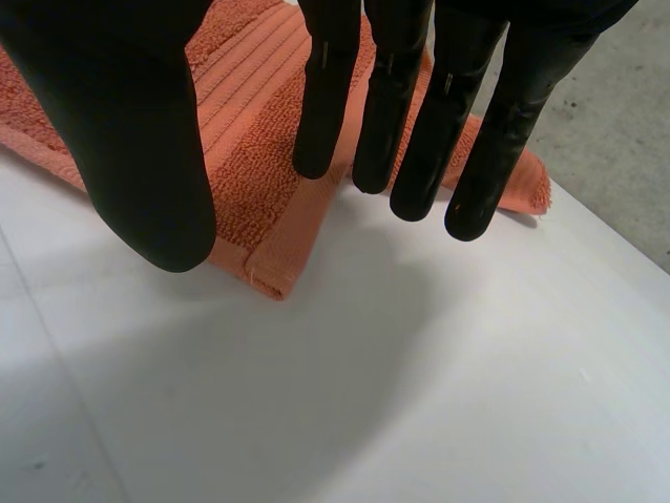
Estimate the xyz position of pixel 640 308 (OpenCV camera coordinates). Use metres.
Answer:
(0.224, 0.042, 0.303)

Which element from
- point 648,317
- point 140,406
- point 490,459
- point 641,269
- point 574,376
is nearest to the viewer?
point 140,406

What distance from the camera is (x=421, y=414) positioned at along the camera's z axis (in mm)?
126

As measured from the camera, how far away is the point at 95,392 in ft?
0.281

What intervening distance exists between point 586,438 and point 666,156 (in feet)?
1.382

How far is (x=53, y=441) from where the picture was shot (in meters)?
0.076

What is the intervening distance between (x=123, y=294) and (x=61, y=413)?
0.104 feet

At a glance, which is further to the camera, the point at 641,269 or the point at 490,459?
the point at 641,269

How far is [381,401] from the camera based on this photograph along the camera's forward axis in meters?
0.121

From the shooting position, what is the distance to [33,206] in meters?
0.109

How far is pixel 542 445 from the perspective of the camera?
142 mm

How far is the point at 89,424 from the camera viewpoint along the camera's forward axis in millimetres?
81

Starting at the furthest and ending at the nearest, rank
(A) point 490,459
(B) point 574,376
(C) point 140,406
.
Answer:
(B) point 574,376, (A) point 490,459, (C) point 140,406

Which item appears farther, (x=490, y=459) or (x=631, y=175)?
(x=631, y=175)

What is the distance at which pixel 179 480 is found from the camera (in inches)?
3.20

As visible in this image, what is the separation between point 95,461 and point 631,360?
255mm

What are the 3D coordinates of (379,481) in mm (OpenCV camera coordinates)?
(11, 57, 103)

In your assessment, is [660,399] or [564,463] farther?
[660,399]

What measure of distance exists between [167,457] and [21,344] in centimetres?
3.9

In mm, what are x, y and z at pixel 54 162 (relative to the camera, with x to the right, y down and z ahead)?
(-81, -26, 117)

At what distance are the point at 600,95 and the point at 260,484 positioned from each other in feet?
1.781

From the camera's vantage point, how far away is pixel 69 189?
0.387 ft
